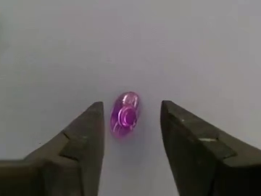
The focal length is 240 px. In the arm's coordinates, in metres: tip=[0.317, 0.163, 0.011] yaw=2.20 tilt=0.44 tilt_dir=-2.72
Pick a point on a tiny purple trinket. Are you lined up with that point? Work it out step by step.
Tiny purple trinket: pixel (125, 115)
Going straight down, the gripper lands at: (128, 114)
Offset right in the picture ≈ -0.002 m
Offset up in the picture ≈ 0.000 m
Picture right, in the arm's axes = (cos(yaw), sin(yaw)) = (cos(2.20), sin(2.20)) = (-0.589, 0.808)
Picture up, in the arm's axes = (-sin(yaw), cos(yaw)) = (-0.808, -0.589)
Move = offset right × picture right + offset up × picture up = -0.002 × (-0.589, 0.808) + 0.000 × (-0.808, -0.589) = (0.001, -0.002) m
New position = tip + move = (0.317, 0.163) + (0.001, -0.002) = (0.318, 0.161) m
Length of the move = √(0.001² + (-0.002)²) = 0.002 m
Lined up (within 0.02 m)? 0.002 < 0.02, so yes
